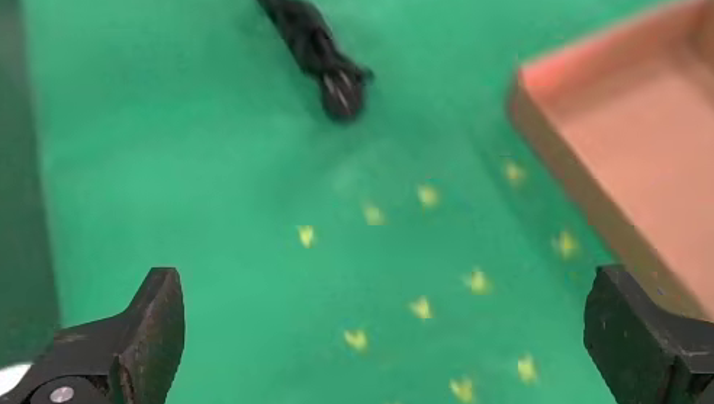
### does point (89,71) exceed 380 millimetres in distance from the camera
(Y/N)
Y

### Find the depth of point (128,365).
Roughly 111 millimetres

### Work out how far point (321,170) is from the camera's viewpoint.
Roughly 453 millimetres

### depth from camera for point (95,105)
Roughly 497 millimetres

### How far back from the lens is point (682,195)?
Roughly 420 millimetres

